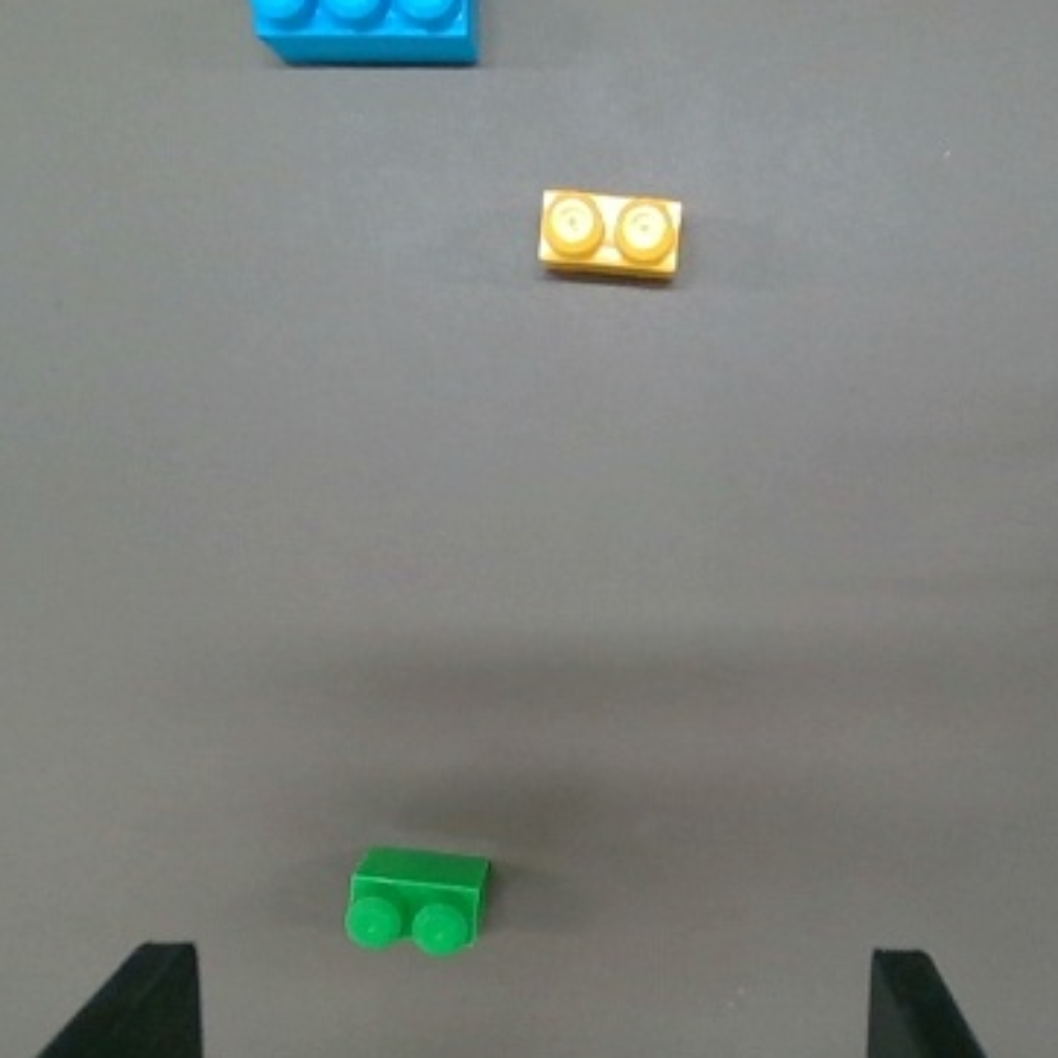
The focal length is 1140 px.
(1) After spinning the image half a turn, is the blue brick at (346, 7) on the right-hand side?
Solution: Yes
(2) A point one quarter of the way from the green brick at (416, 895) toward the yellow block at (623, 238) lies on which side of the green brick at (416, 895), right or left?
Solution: Right
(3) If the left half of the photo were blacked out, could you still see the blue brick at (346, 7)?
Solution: No
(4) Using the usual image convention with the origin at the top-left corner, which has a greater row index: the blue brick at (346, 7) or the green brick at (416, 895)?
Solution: The green brick
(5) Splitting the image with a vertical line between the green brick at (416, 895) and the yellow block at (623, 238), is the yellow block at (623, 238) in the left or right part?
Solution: Right
